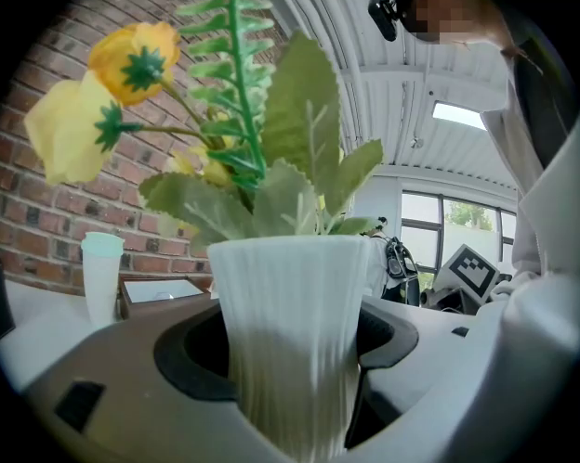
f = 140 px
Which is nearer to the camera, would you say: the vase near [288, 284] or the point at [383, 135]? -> The vase near [288, 284].
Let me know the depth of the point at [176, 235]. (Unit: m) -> 0.386 m.
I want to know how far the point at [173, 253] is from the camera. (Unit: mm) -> 383 mm.
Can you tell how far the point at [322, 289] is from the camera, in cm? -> 5.9 cm.
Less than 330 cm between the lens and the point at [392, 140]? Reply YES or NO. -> YES.
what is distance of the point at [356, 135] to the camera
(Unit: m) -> 1.599 m.
